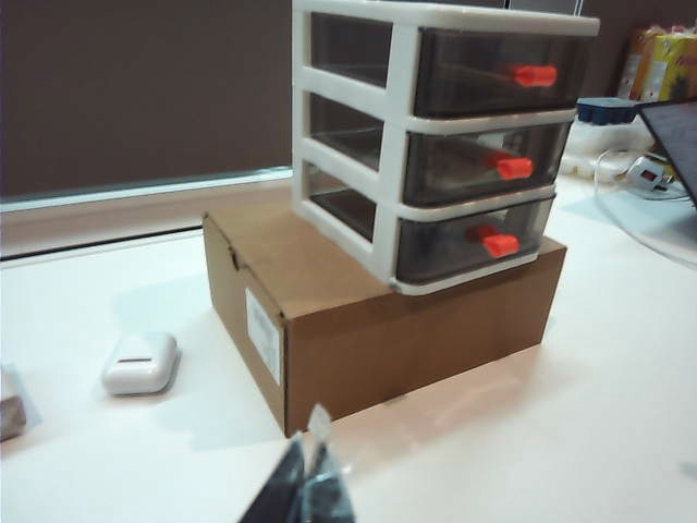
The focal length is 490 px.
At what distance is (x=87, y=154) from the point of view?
1.975ft

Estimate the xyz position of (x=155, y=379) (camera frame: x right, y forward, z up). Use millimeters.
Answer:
(-133, 326, -77)

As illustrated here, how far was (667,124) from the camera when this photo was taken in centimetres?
64.6

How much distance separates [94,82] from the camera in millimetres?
570

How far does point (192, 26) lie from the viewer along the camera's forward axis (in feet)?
1.94

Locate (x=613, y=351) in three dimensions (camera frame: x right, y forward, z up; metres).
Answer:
(0.211, 0.410, -0.073)

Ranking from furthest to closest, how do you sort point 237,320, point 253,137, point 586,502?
point 253,137, point 237,320, point 586,502

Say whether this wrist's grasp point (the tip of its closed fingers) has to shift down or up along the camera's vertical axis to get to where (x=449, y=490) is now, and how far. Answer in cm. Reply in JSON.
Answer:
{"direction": "down", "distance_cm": 9.2}

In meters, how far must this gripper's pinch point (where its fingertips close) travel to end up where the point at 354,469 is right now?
0.21

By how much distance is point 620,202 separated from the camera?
737mm

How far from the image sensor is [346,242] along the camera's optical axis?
335mm

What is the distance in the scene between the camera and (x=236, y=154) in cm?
68.9

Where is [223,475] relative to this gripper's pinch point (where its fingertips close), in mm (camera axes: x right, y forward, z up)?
(-67, 187, -83)

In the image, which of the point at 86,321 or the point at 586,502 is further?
the point at 86,321

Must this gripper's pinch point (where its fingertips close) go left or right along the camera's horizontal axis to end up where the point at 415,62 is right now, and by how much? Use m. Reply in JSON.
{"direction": "right", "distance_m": 0.038}

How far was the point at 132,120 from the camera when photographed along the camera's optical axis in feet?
1.99

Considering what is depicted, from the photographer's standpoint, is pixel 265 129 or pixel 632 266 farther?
pixel 265 129

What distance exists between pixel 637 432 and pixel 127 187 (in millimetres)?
605

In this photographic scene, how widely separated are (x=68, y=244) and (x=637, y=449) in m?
0.54

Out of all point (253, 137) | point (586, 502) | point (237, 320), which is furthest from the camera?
point (253, 137)

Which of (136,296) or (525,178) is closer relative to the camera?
(525,178)

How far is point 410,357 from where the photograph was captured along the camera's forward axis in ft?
1.10

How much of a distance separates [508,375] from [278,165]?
1.568 ft

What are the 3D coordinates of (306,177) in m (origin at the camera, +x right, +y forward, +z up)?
(-0.039, 0.379, 0.066)

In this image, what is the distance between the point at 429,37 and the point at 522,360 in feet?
0.84

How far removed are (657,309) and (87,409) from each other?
48.6 centimetres

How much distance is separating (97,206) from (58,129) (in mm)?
97
